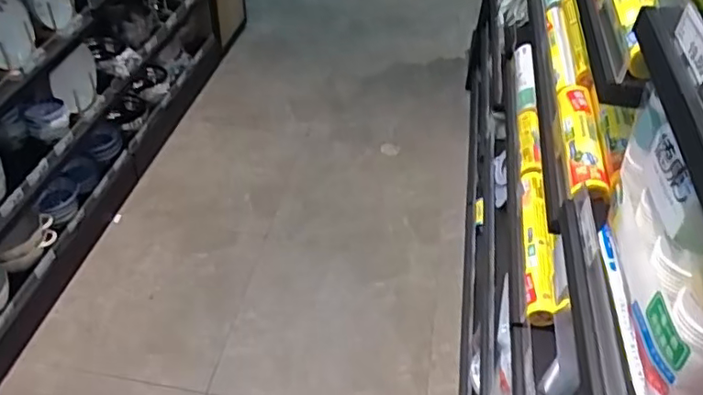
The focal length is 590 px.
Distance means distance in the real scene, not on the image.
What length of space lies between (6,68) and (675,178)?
1.609 m

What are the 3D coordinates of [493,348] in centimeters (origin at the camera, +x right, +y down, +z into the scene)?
(29.4, 31.3, 122.0)

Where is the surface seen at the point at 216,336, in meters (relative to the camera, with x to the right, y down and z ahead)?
(-0.393, 0.404, 1.711)

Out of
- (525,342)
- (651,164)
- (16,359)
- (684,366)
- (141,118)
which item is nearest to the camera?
(684,366)

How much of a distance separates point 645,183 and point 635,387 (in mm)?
208

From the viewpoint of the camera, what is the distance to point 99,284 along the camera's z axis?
6.146 ft

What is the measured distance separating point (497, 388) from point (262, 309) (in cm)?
84.8

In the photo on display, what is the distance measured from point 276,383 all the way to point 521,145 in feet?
3.004

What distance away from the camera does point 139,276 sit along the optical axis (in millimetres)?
1905

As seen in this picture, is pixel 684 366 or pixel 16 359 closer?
pixel 684 366

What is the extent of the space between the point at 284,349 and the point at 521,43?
1068mm

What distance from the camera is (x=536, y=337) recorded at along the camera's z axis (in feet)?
3.160

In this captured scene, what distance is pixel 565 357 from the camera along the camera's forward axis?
896 mm

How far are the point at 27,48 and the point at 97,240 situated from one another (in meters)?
0.677

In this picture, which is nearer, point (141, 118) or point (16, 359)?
point (16, 359)

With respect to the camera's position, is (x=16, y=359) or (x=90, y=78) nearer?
(x=16, y=359)

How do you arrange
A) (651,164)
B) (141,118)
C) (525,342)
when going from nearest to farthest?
(651,164)
(525,342)
(141,118)

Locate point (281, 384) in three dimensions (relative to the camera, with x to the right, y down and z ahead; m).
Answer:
(-0.192, 0.511, 1.612)

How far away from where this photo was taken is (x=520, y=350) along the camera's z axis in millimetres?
973

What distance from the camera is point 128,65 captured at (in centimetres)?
214.6

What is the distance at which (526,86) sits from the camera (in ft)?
4.511

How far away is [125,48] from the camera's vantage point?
7.083 ft

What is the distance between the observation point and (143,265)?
193.6 centimetres
